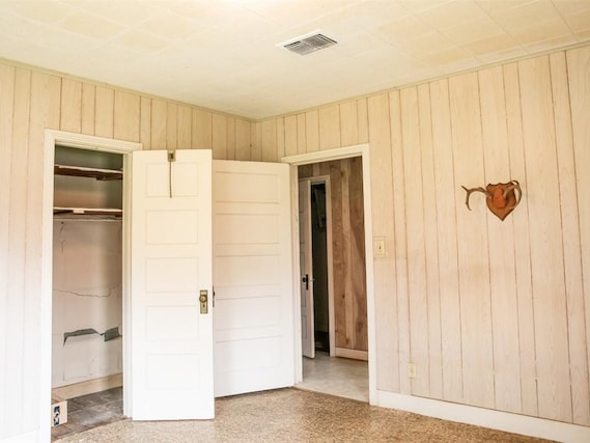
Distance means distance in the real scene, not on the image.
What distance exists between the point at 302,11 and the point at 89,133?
2001 millimetres

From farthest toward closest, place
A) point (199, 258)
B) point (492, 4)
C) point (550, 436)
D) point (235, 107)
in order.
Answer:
1. point (235, 107)
2. point (199, 258)
3. point (550, 436)
4. point (492, 4)

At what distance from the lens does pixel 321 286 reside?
258 inches

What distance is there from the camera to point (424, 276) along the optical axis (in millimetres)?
3737

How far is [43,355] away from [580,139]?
3.96 metres

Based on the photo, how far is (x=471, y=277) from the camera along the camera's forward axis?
138 inches

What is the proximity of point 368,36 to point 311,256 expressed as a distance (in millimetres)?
3409

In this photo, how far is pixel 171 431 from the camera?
3526mm

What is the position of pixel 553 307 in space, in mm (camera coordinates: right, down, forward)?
(1752, 584, 3152)

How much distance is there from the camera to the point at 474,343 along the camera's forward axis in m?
3.48

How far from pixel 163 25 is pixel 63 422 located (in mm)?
3064

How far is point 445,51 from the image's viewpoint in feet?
10.5

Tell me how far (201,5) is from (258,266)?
2.50 metres

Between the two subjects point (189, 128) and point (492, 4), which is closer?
point (492, 4)

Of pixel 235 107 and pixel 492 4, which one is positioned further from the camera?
pixel 235 107

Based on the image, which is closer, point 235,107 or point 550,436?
point 550,436

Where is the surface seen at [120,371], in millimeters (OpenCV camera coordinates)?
(-1776, 1534, 4852)

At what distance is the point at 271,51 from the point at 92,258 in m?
2.84

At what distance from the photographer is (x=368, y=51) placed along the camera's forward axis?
3.19 m

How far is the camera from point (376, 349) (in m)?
3.99

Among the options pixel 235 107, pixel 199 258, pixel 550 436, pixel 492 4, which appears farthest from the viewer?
pixel 235 107

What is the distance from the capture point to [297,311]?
15.4 ft

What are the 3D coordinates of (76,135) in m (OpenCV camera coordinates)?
(-1.65, -0.65, 3.59)
